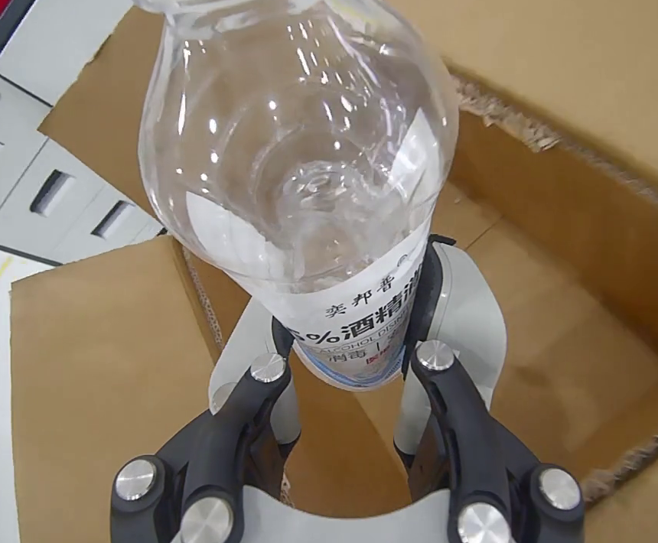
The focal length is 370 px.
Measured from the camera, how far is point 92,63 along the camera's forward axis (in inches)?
10.14

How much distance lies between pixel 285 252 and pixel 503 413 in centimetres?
28.9

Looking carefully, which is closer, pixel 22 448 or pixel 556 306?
pixel 22 448

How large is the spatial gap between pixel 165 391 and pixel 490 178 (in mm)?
279

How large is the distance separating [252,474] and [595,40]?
0.22 meters

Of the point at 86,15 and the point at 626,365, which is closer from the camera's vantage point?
the point at 626,365

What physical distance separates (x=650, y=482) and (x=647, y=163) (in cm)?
12.2

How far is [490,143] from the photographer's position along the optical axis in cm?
23.9

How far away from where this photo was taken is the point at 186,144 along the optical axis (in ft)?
0.20

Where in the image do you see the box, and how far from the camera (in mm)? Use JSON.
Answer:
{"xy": [633, 76], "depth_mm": 148}

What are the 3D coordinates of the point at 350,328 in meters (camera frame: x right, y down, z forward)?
(0.004, 0.014, 0.084)

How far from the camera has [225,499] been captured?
0.205ft

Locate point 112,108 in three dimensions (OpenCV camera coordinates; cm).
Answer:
(-16.0, -11.5, 26.8)

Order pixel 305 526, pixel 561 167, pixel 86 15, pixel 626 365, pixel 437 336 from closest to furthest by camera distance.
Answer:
pixel 305 526
pixel 437 336
pixel 561 167
pixel 626 365
pixel 86 15

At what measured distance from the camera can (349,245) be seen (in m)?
0.07

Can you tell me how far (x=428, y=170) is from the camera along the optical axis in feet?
0.21

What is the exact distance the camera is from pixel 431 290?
0.331 ft

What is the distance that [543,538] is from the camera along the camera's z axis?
0.06 metres
